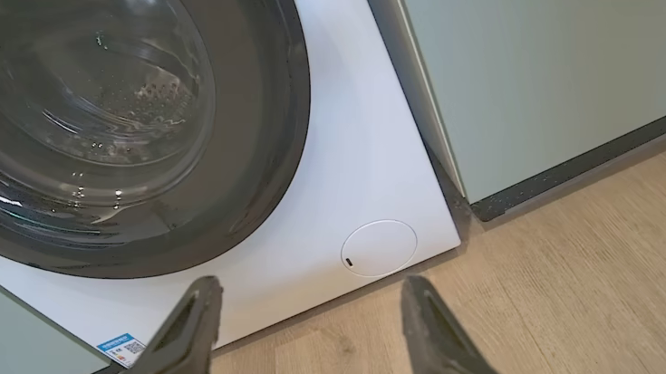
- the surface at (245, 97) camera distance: 46.7 cm.
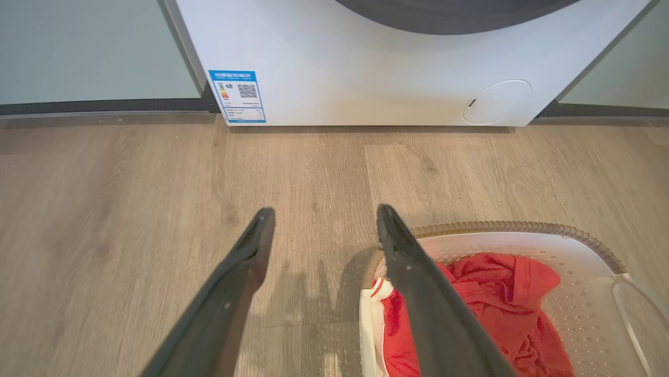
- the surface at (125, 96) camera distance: 40.6 cm.
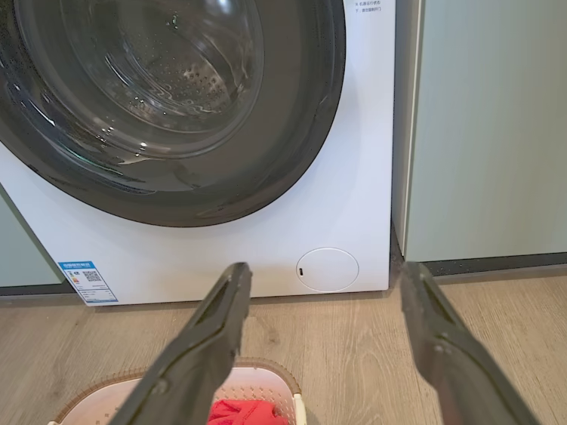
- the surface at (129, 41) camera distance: 48.6 cm.
